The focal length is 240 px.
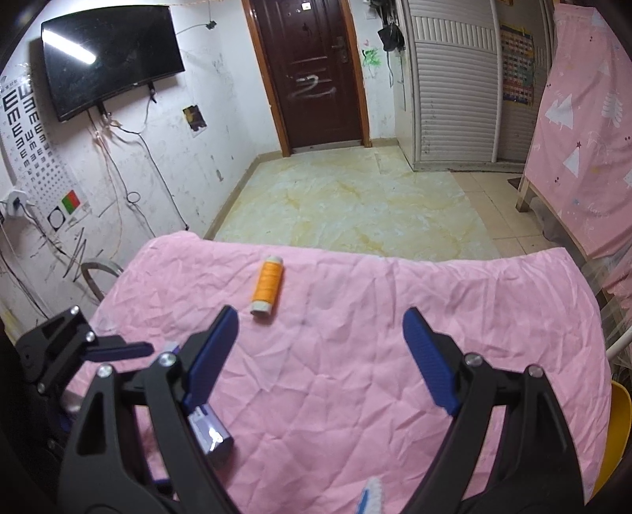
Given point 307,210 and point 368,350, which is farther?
point 307,210

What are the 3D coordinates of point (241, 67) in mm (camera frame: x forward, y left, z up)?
(1709, 731, 1695)

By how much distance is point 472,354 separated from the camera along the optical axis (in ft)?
0.232

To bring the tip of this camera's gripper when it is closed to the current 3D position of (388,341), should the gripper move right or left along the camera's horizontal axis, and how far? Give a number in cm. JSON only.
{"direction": "right", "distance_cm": 4.8}

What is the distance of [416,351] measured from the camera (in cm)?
9.4

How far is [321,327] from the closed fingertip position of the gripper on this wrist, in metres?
0.054

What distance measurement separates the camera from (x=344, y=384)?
14.5 centimetres

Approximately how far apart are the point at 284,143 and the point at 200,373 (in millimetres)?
2502

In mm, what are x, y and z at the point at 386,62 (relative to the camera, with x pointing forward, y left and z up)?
(1623, -586, 1645)

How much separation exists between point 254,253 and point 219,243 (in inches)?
2.22

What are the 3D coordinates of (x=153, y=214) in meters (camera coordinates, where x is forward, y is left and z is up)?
(1.034, 0.860, 0.178)

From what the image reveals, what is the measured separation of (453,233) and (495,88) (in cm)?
122.9

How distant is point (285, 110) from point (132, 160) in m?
1.648

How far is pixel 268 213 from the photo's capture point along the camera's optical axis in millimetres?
1692

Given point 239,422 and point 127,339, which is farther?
point 127,339

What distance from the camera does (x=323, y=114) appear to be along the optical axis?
209.6 centimetres

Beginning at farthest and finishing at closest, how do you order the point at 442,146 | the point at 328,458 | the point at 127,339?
1. the point at 442,146
2. the point at 127,339
3. the point at 328,458

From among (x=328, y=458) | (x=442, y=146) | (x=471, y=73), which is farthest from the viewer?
(x=442, y=146)

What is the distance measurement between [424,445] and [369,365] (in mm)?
69

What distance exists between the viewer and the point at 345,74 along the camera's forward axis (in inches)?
70.36

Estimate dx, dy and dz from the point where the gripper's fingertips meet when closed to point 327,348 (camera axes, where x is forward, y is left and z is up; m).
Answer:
(0.037, -0.004, -0.035)

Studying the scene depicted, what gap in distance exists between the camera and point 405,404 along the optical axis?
0.126m

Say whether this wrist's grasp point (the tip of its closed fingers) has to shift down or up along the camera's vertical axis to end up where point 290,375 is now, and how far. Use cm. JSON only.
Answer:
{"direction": "down", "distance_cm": 5.2}

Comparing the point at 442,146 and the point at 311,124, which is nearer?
the point at 442,146

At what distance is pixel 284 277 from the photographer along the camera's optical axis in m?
0.217

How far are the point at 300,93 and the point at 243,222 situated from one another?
4.474 feet

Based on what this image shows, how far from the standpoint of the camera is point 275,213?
65.62 inches
